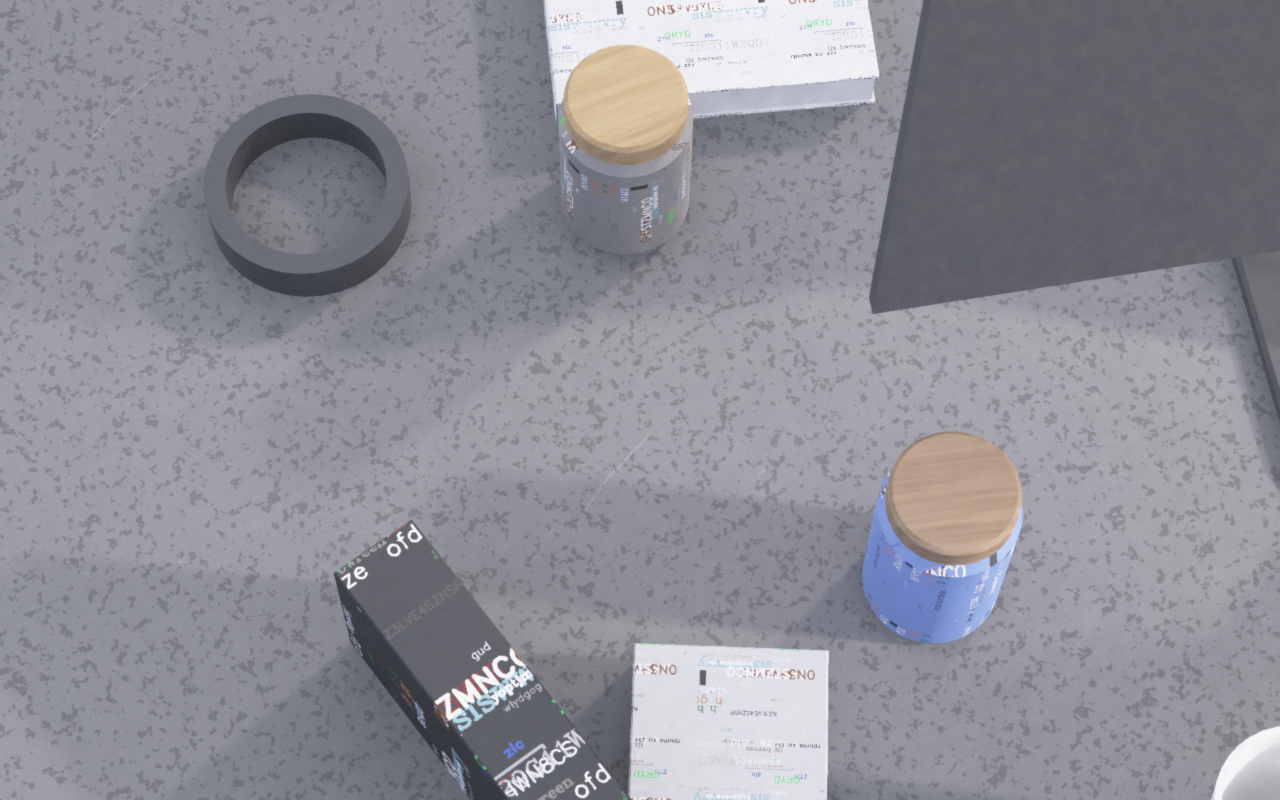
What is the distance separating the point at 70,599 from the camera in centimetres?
129.0

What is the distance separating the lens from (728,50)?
138.4 centimetres

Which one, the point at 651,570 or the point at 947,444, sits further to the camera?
the point at 651,570

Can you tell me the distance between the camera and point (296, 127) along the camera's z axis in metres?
1.38

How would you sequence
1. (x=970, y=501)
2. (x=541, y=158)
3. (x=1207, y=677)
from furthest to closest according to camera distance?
(x=541, y=158) > (x=1207, y=677) > (x=970, y=501)

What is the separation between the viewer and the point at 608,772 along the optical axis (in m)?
1.17

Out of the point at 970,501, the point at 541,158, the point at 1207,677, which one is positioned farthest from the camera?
the point at 541,158

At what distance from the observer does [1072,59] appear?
1.05 m

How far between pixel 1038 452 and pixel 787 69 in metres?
0.22

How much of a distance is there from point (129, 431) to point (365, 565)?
0.588 feet

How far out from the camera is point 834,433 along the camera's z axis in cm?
132.8

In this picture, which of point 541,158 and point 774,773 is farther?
point 541,158

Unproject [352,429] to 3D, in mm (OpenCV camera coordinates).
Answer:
(-133, 14, 1326)

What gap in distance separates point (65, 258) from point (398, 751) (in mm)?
295

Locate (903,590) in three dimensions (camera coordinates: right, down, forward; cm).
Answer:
(11.3, 8.2, 123.5)

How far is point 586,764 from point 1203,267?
40.9 cm

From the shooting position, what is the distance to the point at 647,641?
1285 millimetres

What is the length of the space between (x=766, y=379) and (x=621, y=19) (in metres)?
0.20

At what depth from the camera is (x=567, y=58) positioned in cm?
138.1

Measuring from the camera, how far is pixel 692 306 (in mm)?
1354

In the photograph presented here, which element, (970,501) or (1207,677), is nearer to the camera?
(970,501)

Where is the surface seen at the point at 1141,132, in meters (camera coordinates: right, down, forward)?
(0.195, -0.104, 1.113)

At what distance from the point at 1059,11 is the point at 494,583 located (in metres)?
0.41
